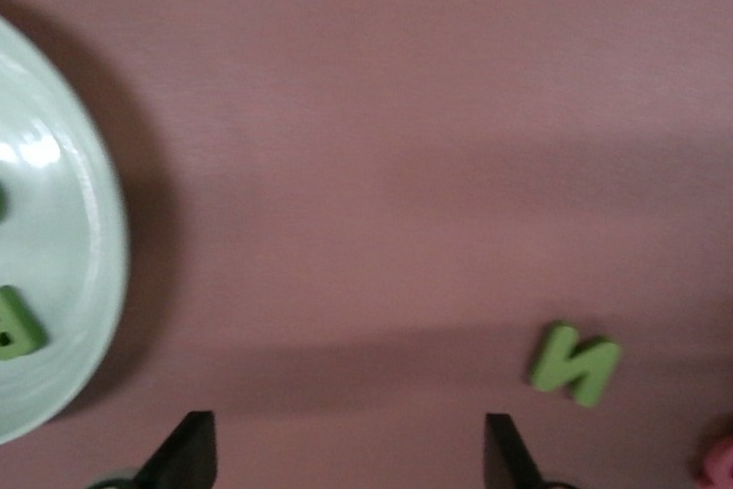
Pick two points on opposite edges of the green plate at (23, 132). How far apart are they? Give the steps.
Actual size ≈ 14.9 cm
Opposite edges: (39, 52), (39, 424)
Size in the image = 424 - 52 = 372 px
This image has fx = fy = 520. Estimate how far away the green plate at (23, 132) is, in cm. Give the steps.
Depth = focal length * actual size / size in the image = 520 * 14.9 / 372 = 20.8 cm
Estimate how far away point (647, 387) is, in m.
0.234
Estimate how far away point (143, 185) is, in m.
0.223
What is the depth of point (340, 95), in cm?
21.3
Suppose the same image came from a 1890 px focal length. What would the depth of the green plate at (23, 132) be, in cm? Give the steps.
Depth = focal length * actual size / size in the image = 1890 * 14.9 / 372 = 75.7 cm
